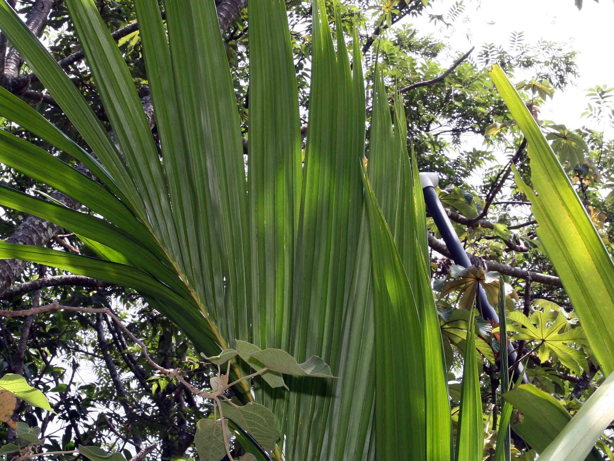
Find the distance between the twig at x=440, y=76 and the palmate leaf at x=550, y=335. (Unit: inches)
Just about 82.9 in.

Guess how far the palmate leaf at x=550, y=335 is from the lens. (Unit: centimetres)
The camera is 254.0 cm from the palmate leaf at x=550, y=335.

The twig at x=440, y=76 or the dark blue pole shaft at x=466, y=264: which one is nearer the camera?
The dark blue pole shaft is in front.

